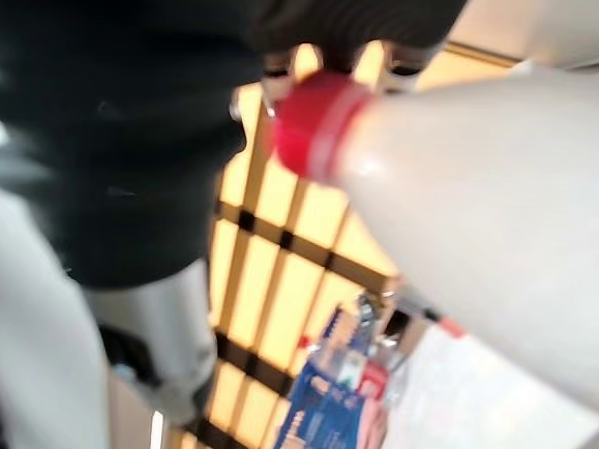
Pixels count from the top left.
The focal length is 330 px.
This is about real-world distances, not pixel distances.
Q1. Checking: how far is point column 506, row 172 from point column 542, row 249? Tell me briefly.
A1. Best guess: 1.8 cm.

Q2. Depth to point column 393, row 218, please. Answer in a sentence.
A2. The depth is 9.2 cm.

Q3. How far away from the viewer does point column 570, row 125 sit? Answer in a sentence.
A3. It's about 7.1 cm away.

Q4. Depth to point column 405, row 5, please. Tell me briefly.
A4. Around 6.9 cm.

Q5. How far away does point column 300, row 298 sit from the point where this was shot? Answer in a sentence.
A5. That's 147.9 cm.

